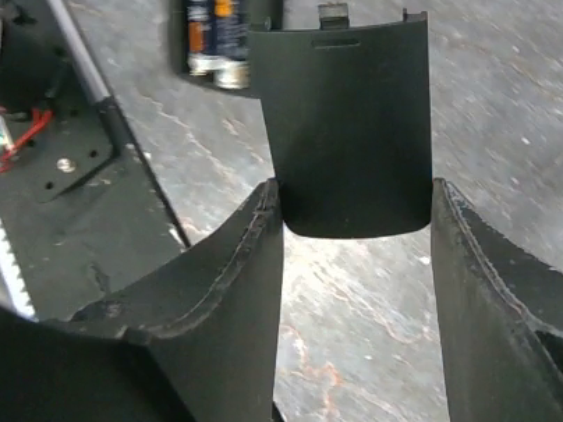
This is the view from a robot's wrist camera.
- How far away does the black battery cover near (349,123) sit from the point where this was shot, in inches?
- 5.2 inches.
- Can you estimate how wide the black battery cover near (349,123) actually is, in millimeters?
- 36 millimeters.
